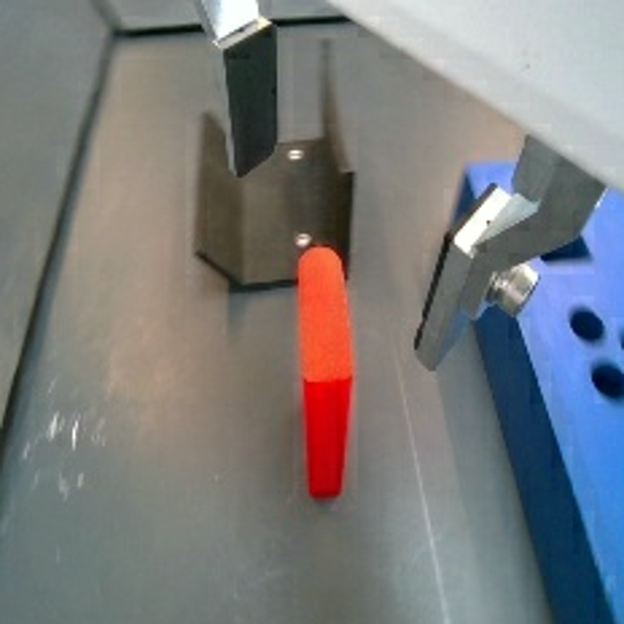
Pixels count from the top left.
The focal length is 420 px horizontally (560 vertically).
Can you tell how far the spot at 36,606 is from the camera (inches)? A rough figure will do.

Looks like 8 in.

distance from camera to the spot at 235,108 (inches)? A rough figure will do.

6 in, roughly.

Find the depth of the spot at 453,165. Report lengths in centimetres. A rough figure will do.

Roughly 37 cm.

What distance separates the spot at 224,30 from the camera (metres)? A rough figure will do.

Estimated at 0.13 m.

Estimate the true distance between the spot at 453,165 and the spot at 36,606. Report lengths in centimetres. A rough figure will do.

I get 37 cm.

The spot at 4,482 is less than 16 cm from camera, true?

Nope

